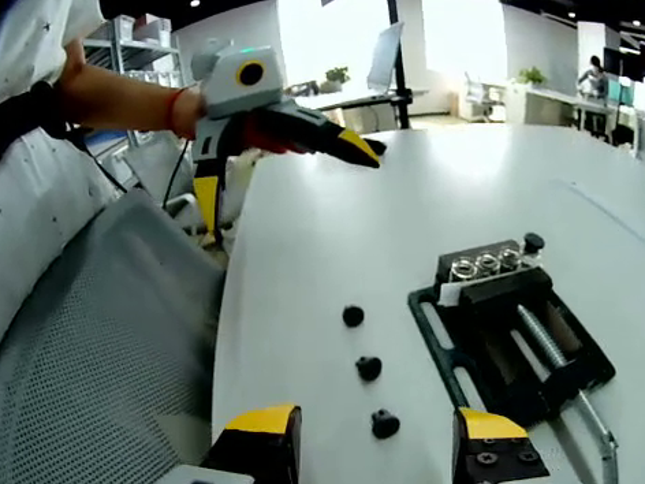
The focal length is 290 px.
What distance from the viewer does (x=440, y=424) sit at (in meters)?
0.146

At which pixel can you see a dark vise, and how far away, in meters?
(513, 326), 0.168 meters

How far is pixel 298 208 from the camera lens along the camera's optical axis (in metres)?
0.443

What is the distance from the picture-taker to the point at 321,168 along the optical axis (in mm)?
581

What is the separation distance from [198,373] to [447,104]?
16.125 feet

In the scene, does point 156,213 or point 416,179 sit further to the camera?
point 416,179

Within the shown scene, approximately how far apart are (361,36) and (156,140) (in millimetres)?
3244

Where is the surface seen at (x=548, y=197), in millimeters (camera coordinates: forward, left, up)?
(354, -351, 82)

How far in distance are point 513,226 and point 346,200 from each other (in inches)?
9.51

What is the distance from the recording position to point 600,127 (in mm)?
2256

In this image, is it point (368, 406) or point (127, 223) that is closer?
point (368, 406)

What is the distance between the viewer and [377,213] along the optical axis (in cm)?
38.3

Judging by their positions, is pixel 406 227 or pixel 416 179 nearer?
pixel 406 227

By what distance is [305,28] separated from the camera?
3.245m

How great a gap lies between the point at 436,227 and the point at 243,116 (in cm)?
25.3

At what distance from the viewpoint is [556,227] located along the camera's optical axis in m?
0.289

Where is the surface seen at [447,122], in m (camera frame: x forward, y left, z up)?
(3.776, -1.775, 1.835)

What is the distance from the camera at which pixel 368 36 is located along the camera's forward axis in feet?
10.936
